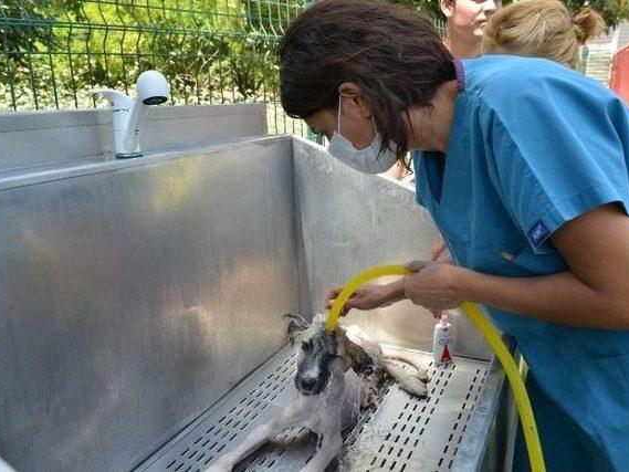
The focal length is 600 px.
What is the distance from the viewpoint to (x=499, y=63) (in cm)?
103

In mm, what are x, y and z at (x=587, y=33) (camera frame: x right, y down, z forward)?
(1022, -757, 2268)

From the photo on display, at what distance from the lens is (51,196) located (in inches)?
49.5

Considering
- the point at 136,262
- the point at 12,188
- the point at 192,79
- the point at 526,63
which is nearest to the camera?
the point at 526,63

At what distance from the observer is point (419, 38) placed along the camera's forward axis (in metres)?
1.05

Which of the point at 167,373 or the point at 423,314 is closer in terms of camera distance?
the point at 167,373

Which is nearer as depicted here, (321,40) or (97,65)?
(321,40)

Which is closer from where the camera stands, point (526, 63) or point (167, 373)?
point (526, 63)

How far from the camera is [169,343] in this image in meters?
1.60

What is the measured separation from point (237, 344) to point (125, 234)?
59 centimetres

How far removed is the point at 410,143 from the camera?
1078 millimetres

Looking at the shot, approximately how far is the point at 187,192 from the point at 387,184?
676 millimetres

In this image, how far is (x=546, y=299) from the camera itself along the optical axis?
0.96 meters

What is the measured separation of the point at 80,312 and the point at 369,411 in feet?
2.81

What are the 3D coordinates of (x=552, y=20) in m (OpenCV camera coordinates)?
(0.74, -0.67, 1.89)

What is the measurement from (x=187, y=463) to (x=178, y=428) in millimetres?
135

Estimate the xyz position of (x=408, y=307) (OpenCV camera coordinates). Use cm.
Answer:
(32, 25, 207)

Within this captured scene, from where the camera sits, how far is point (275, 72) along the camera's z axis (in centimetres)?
246

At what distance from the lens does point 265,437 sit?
1.56 metres

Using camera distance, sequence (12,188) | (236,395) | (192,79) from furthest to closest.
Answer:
(192,79)
(236,395)
(12,188)

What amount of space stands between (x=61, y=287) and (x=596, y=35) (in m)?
2.19

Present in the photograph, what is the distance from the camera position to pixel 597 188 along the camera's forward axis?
0.84m

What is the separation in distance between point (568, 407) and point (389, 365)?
81cm
